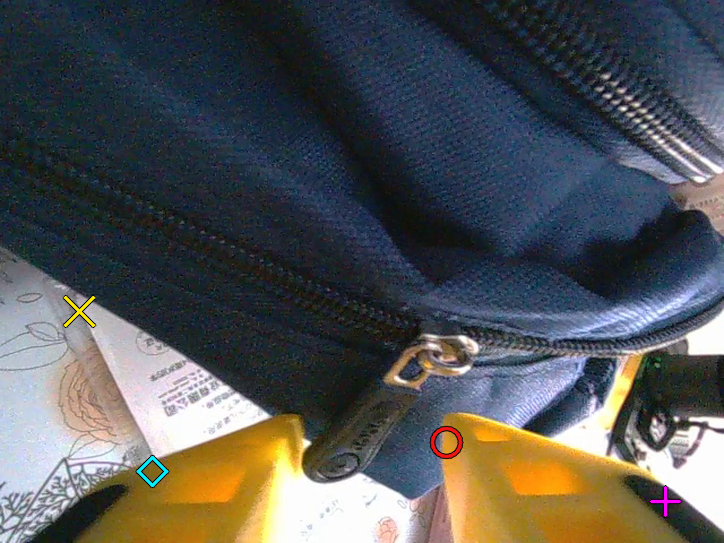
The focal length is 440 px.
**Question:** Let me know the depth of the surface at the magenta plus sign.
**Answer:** 5.9cm

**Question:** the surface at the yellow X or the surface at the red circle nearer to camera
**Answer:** the surface at the red circle

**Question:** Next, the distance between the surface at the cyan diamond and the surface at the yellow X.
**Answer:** 13.5cm

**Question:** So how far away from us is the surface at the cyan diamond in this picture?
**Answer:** 6.8cm

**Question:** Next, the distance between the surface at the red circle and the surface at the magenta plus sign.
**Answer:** 3.6cm

